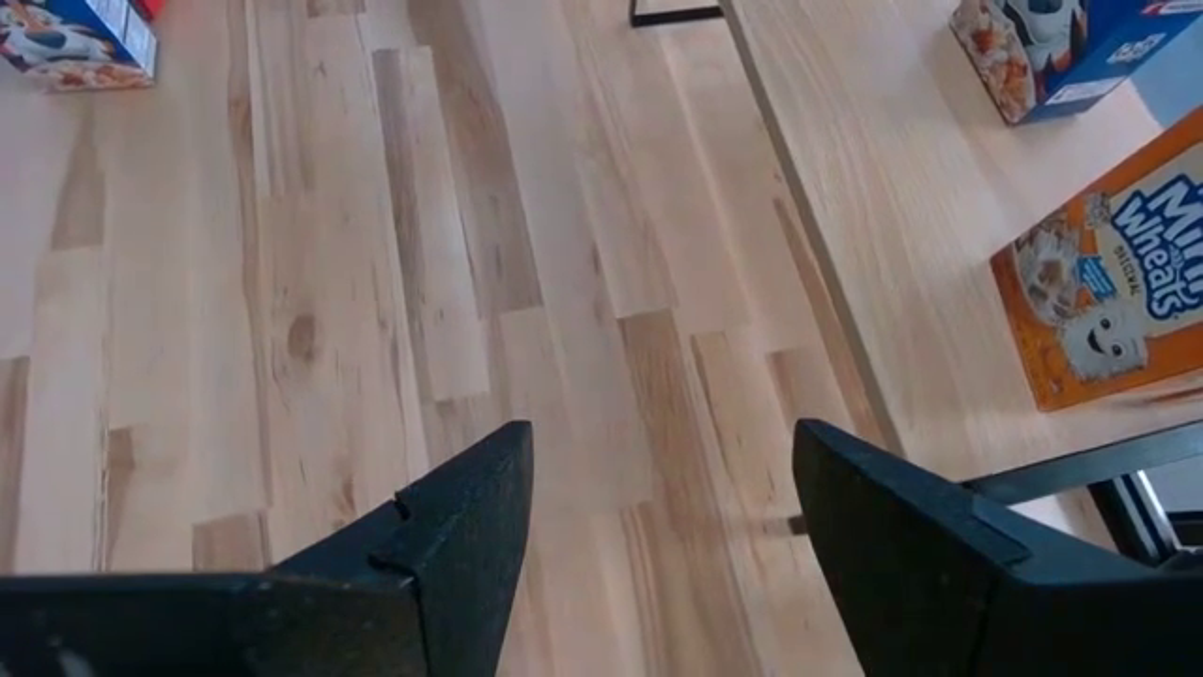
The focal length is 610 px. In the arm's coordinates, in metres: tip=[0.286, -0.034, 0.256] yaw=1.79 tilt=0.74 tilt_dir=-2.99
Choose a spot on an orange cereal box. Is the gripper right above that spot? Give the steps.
Orange cereal box: pixel (1100, 271)
Spot straight below the gripper: (600, 540)
Error right in the image ~ 0.168 m
Error up in the image ~ 0.081 m
Image right, in the arm's axes = (cos(yaw), sin(yaw)) = (cos(1.79), sin(1.79)) = (-0.217, 0.976)
Image up, in the arm's axes = (-sin(yaw), cos(yaw)) = (-0.976, -0.217)
Move = error right * image right + error up * image up = 0.168 * (-0.217, 0.976) + 0.081 * (-0.976, -0.217) = (-0.116, 0.146) m
Goal = tip + move = (0.286, -0.034) + (-0.116, 0.146) = (0.170, 0.112) m
Length of the move = sqrt((-0.116)**2 + 0.146**2) = 0.186 m
Lined up (within 0.02 m)? 0.186 >= 0.02, so no
